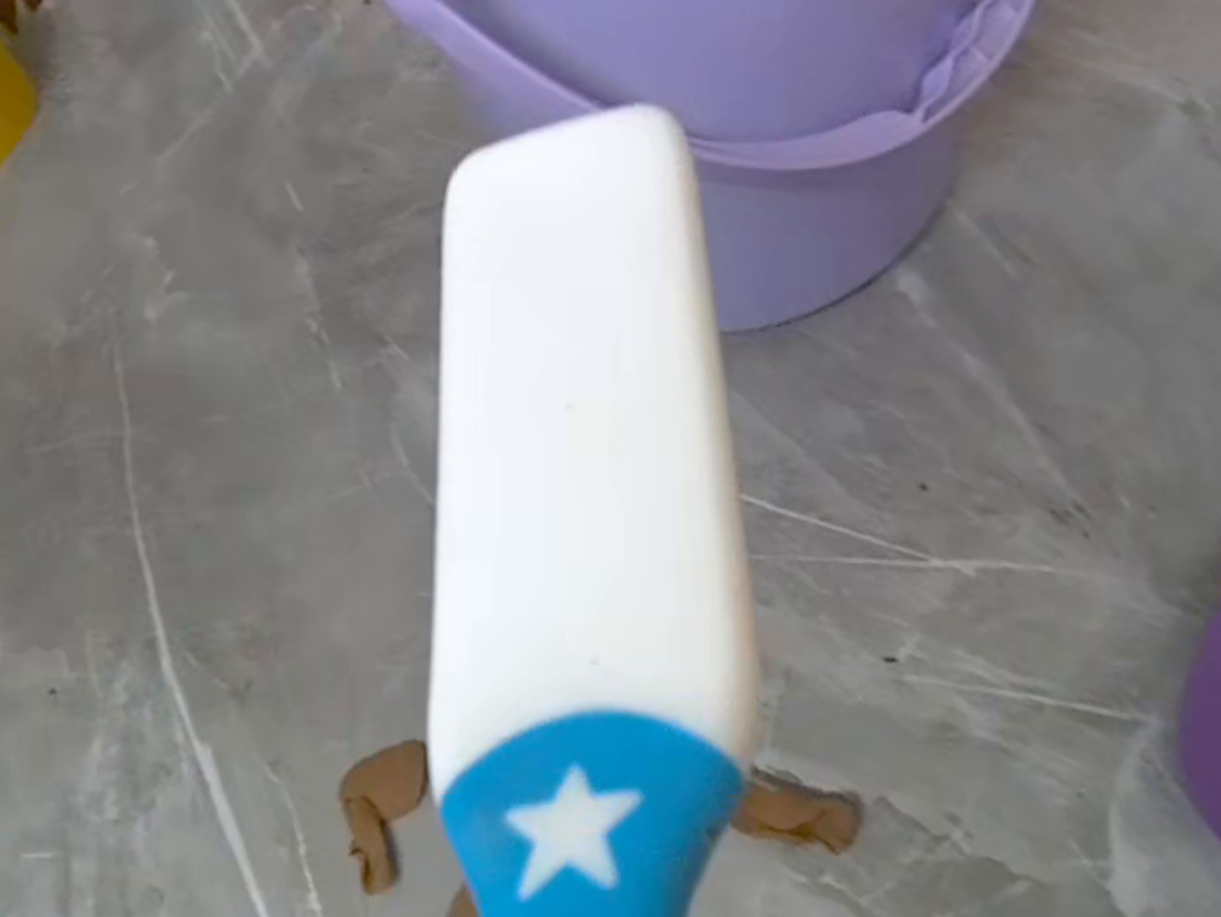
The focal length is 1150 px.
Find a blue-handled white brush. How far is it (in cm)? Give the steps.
Pixel: (594, 645)
Edges: (451, 838), (714, 839)
Size in the image = √((714 − 451)² + (839 − 838)²) = 263 px
Real size ≈ 2.4 cm
Distance = focal length × real size ÷ size in the image = 1150 × 2.4 ÷ 263 = 10.5 cm
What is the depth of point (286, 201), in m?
0.519
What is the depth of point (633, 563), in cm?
11.7
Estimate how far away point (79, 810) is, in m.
0.402
